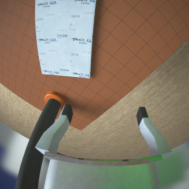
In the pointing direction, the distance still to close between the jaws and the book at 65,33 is 16.8 centimeters.
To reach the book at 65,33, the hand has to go left.
